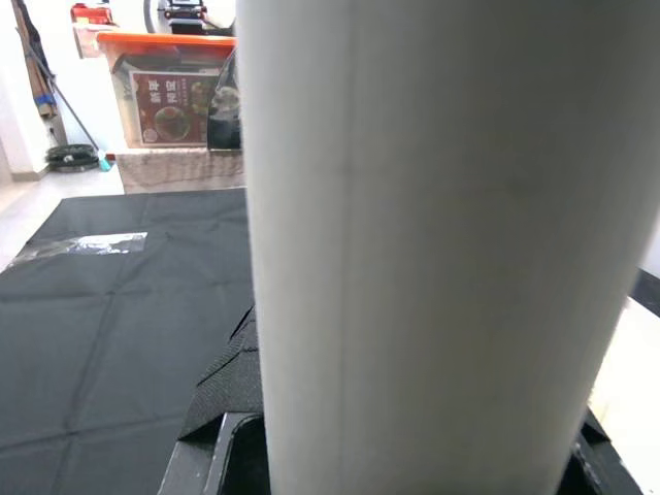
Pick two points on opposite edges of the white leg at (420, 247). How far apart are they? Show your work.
Physical span ≈ 4.7 cm
Opposite edges: (253, 247), (642, 247)
Span in pixels = 642 - 253 = 389 px
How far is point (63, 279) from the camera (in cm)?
51.5
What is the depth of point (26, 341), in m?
0.412
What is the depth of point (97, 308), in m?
0.462
